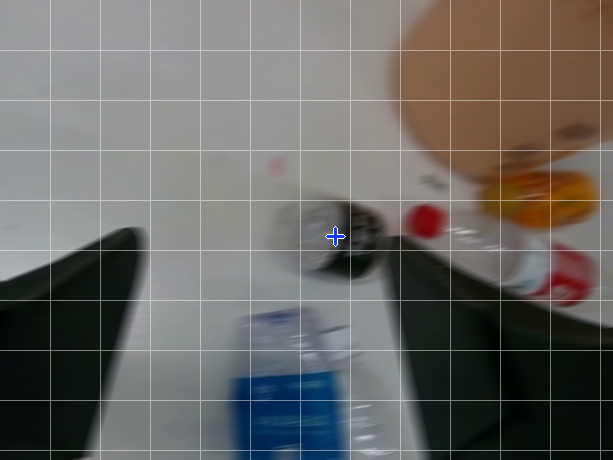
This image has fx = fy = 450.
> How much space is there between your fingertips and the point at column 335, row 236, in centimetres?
20.3
